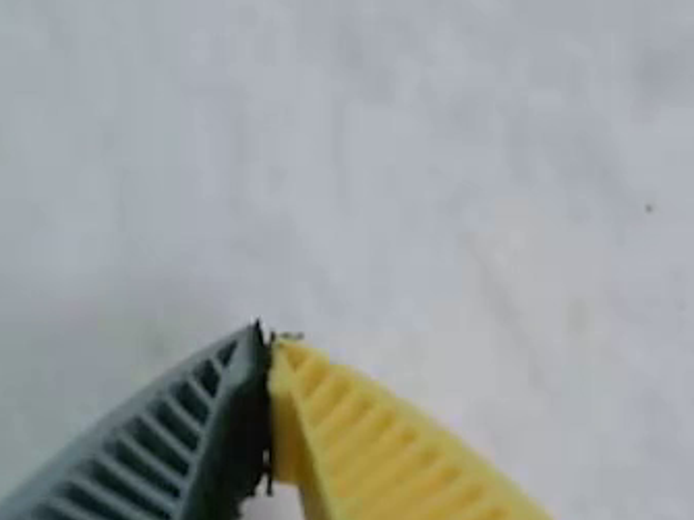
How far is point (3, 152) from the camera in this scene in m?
0.153

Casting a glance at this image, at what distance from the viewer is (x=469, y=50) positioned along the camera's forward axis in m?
0.151

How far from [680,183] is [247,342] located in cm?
7.2

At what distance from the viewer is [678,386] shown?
14.3cm

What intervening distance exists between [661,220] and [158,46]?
8.6cm

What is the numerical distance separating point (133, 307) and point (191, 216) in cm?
1.7

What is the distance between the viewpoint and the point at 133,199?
0.151 m

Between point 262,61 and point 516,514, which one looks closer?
point 516,514

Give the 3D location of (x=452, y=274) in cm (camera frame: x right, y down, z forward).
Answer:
(1.7, 0.2, 14.7)

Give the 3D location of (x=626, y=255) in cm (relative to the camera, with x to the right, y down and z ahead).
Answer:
(4.3, -0.1, 14.5)

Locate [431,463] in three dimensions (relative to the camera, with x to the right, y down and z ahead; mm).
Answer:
(9, 23, 106)

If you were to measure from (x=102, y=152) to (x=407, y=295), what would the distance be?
0.055 m

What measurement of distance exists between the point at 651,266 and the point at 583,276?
10 millimetres

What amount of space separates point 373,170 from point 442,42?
0.079ft

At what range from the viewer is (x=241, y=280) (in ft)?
0.486

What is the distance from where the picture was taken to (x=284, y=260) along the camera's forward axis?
148 mm

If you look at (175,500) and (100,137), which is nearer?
(175,500)

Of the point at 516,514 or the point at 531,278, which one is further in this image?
the point at 531,278

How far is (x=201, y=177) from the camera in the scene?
15.1 cm

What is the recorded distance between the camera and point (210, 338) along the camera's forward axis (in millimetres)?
147

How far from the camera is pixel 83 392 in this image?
147mm
